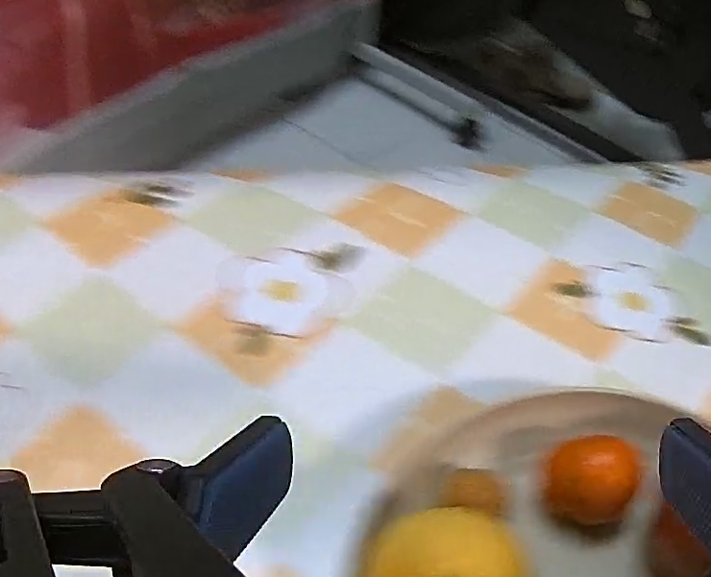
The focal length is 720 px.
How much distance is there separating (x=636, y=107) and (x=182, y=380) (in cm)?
103.8

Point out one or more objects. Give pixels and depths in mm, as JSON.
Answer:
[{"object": "plate", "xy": [564, 407], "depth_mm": 275}, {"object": "lemon", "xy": [444, 572], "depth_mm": 187}]

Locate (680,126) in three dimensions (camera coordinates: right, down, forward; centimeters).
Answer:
(53.1, -26.9, 108.0)

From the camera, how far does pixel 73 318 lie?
0.320m

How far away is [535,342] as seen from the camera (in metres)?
0.331

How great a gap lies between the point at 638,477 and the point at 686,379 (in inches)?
3.85

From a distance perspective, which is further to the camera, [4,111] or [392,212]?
[4,111]

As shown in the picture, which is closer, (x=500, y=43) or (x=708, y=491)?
(x=708, y=491)

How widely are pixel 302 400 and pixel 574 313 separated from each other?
0.142 m

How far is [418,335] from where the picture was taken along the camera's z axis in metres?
0.330

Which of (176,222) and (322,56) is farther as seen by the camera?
(322,56)

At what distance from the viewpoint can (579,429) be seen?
0.274 m

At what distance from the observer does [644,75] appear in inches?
42.00

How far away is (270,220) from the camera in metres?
0.377

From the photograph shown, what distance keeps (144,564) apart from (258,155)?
1.135 m

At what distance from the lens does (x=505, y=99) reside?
130.9 centimetres

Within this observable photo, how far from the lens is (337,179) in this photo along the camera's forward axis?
409 millimetres

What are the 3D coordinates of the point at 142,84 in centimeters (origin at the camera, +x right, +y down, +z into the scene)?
(-30.1, -27.6, 93.8)
